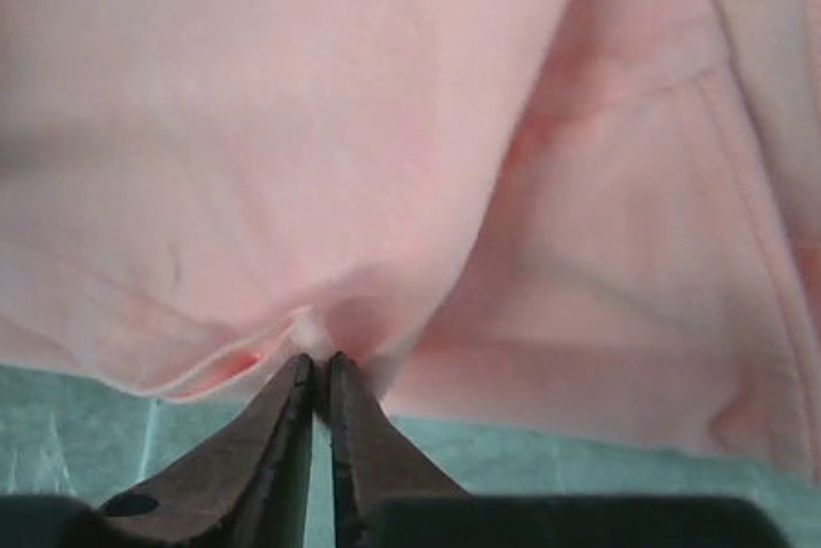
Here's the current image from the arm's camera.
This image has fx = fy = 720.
For the fingertips to be even with the pink cloth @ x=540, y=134, the arm must advance 4.1 cm.
Relative to the end effector, the pink cloth falls on the right.
